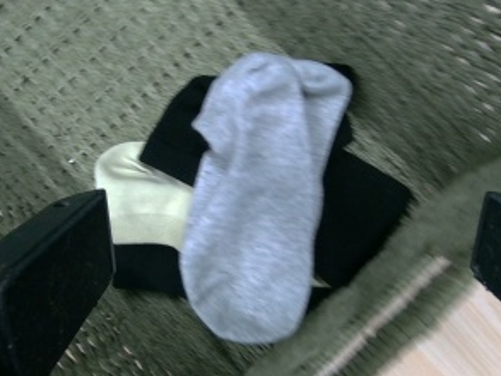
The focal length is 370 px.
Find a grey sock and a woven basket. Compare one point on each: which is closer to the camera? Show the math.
Grey sock: at (276, 101), depth ~ 19.9 cm
Woven basket: at (47, 60), depth ~ 26.9 cm
Comparison: 19.9 < 26.9
Closer to the camera: grey sock
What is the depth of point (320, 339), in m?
0.185
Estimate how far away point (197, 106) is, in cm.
23.4
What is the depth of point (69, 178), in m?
0.259
